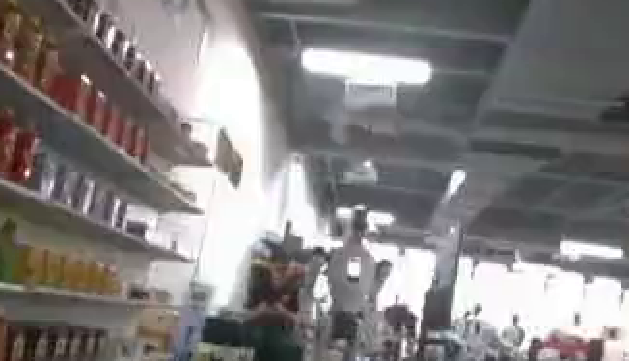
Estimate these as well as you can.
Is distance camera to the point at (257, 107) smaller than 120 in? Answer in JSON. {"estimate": false}
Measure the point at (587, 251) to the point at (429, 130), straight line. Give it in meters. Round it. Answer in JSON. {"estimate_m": 2.78}
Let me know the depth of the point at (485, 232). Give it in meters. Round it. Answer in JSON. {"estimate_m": 8.55}
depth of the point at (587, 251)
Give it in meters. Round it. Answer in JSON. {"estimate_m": 8.41}
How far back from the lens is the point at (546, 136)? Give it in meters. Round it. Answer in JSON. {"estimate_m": 7.36}
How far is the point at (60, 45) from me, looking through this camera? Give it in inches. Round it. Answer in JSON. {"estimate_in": 95}
